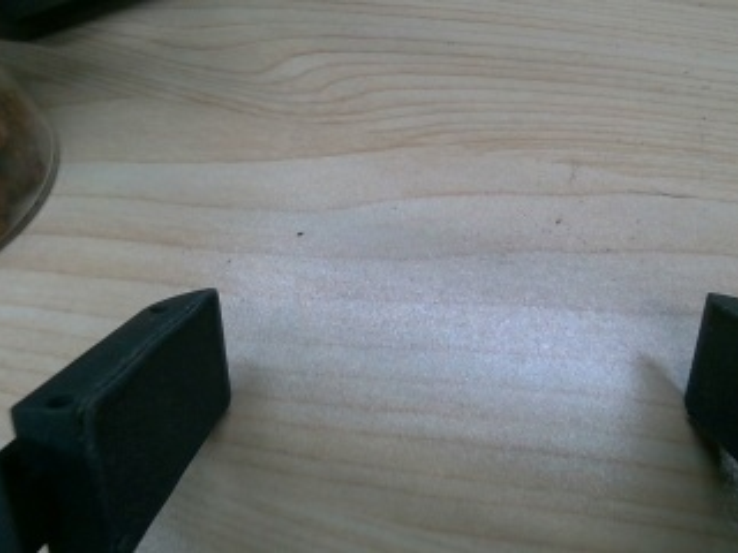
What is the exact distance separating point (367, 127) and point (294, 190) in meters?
0.034

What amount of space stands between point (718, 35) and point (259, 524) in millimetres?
216

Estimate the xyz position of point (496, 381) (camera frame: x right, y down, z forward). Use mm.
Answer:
(33, 27, 126)

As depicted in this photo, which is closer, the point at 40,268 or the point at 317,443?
the point at 317,443

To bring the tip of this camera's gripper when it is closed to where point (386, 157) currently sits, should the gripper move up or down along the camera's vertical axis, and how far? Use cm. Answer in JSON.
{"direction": "up", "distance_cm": 4.5}

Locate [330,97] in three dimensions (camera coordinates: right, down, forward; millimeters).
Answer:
(-13, -63, 179)

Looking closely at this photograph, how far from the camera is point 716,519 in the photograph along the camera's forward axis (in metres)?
0.105

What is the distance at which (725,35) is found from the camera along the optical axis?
6.71 inches

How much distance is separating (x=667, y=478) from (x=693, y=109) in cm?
11.9

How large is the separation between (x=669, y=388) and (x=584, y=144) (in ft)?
0.262

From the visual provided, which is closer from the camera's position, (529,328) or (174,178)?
(529,328)

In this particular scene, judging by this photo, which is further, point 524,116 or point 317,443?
point 524,116

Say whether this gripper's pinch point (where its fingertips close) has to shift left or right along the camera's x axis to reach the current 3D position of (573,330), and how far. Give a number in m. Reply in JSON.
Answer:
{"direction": "right", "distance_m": 0.035}

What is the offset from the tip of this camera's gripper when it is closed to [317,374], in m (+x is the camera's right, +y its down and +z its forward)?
(-0.032, 0.019, 0.022)

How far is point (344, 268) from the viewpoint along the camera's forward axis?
0.147 metres

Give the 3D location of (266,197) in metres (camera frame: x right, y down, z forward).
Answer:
(-0.032, -0.025, 0.162)

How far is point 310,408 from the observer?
5.09 inches

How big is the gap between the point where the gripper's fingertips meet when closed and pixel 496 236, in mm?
43

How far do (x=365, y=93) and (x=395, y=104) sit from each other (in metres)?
0.012

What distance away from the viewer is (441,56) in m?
0.181

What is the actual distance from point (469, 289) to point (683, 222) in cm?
6.7

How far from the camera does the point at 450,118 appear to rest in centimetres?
16.7

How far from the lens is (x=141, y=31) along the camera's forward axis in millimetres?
210

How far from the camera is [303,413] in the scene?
0.129 metres

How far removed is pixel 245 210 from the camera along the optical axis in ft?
0.528
